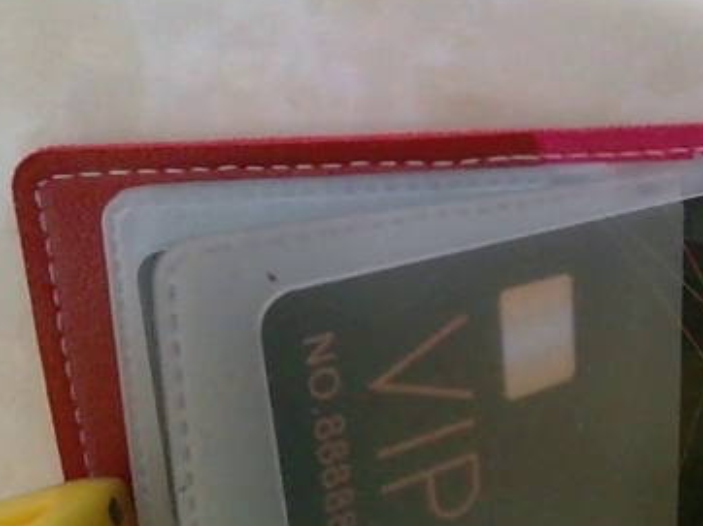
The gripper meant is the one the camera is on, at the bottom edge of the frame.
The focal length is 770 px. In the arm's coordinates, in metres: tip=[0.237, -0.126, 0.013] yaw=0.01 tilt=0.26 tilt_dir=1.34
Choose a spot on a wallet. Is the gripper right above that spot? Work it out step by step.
Wallet: pixel (432, 396)
Where the gripper would land: (428, 521)
Gap right in the picture ~ -0.001 m
Gap up in the picture ~ 0.021 m
Picture right, in the arm's axes = (cos(yaw), sin(yaw)) = (cos(0.01), sin(0.01)) = (1.000, 0.010)
Picture up, in the arm's axes = (-sin(yaw), cos(yaw)) = (-0.010, 1.000)
Move = gap right * picture right + gap up * picture up = -0.001 * (1.000, 0.010) + 0.021 * (-0.010, 1.000) = (-0.001, 0.021) m
Target = tip + move = (0.237, -0.126) + (-0.001, 0.021) = (0.236, -0.105) m
Distance to move = sqrt((-0.001)**2 + 0.021**2) = 0.021 m
Lined up (within 0.02 m)? 0.021 >= 0.02, so no
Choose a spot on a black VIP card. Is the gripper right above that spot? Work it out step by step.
Black VIP card: pixel (494, 431)
Where the gripper would land: (428, 521)
Gap right in the picture ~ 0.006 m
Gap up in the picture ~ 0.017 m
Picture right, in the arm's axes = (cos(yaw), sin(yaw)) = (cos(0.01), sin(0.01)) = (1.000, 0.010)
Picture up, in the arm's axes = (-sin(yaw), cos(yaw)) = (-0.010, 1.000)
Move = gap right * picture right + gap up * picture up = 0.006 * (1.000, 0.010) + 0.017 * (-0.010, 1.000) = (0.006, 0.017) m
Target = tip + move = (0.237, -0.126) + (0.006, 0.017) = (0.243, -0.109) m
Distance to move = sqrt(0.006**2 + 0.017**2) = 0.018 m
Lined up (within 0.02 m)? 0.018 < 0.02, so yes
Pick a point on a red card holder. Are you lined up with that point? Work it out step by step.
Red card holder: pixel (66, 187)
Where the gripper would land: (428, 521)
Gap right in the picture ~ -0.042 m
Gap up in the picture ~ 0.041 m
Picture right, in the arm's axes = (cos(yaw), sin(yaw)) = (cos(0.01), sin(0.01)) = (1.000, 0.010)
Picture up, in the arm's axes = (-sin(yaw), cos(yaw)) = (-0.010, 1.000)
Move = gap right * picture right + gap up * picture up = -0.042 * (1.000, 0.010) + 0.041 * (-0.010, 1.000) = (-0.042, 0.041) m
Target = tip + move = (0.237, -0.126) + (-0.042, 0.041) = (0.195, -0.085) m
Distance to move = sqrt((-0.042)**2 + 0.041**2) = 0.059 m
Lined up (within 0.02 m)? 0.059 >= 0.02, so no
